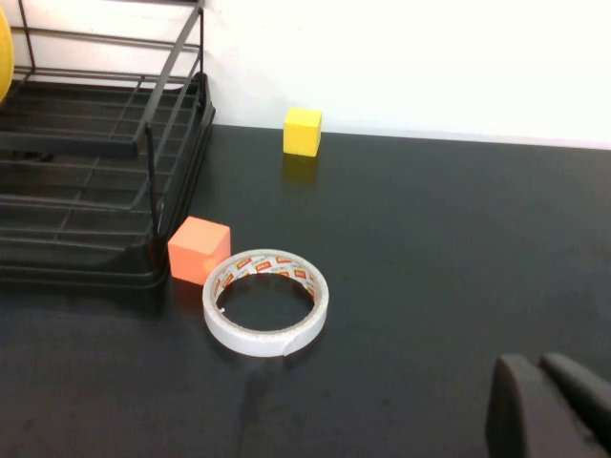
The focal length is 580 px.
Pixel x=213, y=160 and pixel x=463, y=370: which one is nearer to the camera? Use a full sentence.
Between pixel x=213, y=160 and pixel x=463, y=370, the one closer to the camera is pixel x=463, y=370.
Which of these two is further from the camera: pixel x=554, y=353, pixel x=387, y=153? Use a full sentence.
Between pixel x=554, y=353 and pixel x=387, y=153, the greater distance from the camera belongs to pixel x=387, y=153.
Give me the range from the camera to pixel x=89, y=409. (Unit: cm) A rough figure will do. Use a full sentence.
Pixel x=89, y=409 is at a depth of 37 centimeters.
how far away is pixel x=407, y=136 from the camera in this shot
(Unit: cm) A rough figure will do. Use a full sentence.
Seen from the camera, pixel x=407, y=136 lies at a depth of 69 centimeters.
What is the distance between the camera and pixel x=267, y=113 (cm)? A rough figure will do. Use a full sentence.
Pixel x=267, y=113 is at a depth of 68 centimeters.
